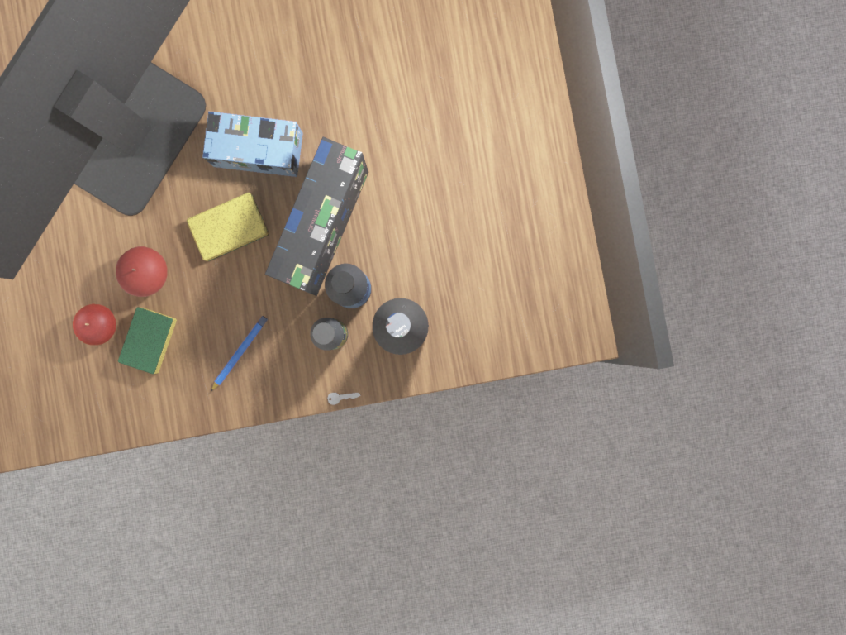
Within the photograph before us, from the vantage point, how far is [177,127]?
1528 millimetres

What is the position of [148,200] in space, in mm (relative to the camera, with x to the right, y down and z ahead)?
(-419, -178, 1528)

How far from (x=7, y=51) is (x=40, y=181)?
0.322 meters

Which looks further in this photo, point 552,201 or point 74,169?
point 552,201

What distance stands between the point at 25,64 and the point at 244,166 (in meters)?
0.406

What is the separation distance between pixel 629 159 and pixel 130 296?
773mm

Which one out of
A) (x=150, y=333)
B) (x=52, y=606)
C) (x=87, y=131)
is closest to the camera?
(x=87, y=131)

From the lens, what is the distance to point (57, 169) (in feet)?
4.512

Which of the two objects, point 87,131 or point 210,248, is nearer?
point 87,131

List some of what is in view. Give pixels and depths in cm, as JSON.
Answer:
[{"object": "box", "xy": [253, 144], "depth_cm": 145.6}, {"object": "bottle", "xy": [348, 286], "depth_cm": 135.0}]

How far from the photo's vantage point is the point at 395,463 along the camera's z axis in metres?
2.261

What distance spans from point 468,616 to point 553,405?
511 millimetres

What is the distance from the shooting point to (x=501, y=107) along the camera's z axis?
153.9cm

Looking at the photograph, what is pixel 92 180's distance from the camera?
1526 millimetres

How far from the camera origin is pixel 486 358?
1.530 m

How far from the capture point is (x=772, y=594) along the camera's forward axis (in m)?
2.253

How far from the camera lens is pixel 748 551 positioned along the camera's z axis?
2.256 m

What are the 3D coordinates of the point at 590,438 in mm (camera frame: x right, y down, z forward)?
(377, 273, 2262)
